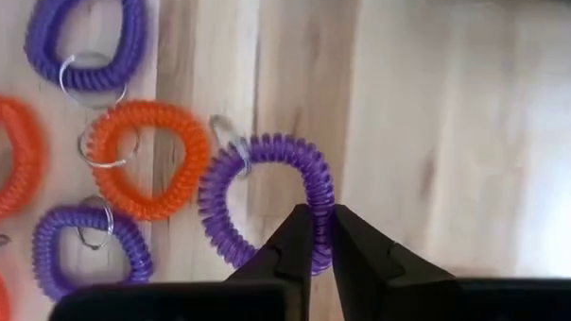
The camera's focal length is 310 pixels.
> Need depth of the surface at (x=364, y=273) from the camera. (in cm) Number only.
6.6
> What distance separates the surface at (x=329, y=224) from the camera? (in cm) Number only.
9.9
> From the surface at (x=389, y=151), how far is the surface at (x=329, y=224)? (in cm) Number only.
6.1
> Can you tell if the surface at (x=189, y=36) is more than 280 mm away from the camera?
no
